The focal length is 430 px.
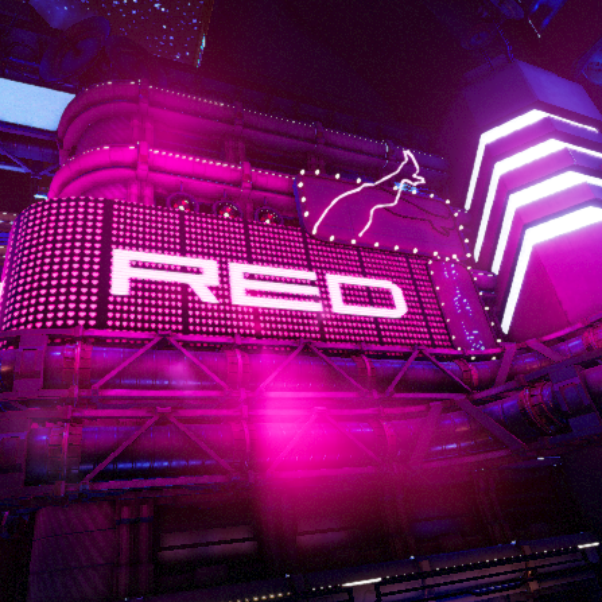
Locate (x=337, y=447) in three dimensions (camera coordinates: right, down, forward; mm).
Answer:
(1147, 4832, 13851)

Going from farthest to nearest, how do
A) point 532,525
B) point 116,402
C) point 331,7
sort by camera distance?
point 331,7, point 532,525, point 116,402

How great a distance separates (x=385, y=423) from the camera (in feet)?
49.7

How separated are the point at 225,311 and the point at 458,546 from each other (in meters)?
13.4

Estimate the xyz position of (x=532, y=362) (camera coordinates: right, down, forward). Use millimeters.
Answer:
(9540, 2685, 18767)

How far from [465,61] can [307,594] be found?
1770 inches

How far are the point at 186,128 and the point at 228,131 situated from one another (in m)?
2.28

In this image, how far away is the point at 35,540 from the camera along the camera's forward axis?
13451 millimetres

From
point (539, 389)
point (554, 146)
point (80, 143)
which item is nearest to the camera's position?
point (539, 389)

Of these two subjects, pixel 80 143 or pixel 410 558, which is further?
pixel 80 143

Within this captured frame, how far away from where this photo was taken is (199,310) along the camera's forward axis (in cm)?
1620

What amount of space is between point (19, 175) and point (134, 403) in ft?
220

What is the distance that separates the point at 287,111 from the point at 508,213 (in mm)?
19707

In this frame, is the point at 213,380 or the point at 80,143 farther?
the point at 80,143

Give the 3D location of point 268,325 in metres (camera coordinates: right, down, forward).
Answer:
(-1.35, 1.03, 17.15)

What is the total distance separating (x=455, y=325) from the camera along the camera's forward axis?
21552mm

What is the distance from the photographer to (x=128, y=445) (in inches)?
428

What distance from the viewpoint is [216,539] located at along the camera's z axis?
14.1 m

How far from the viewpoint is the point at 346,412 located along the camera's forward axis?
47.4ft

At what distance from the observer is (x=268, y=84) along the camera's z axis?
5797 cm

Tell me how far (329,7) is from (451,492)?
47997 millimetres

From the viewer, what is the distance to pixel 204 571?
1308cm
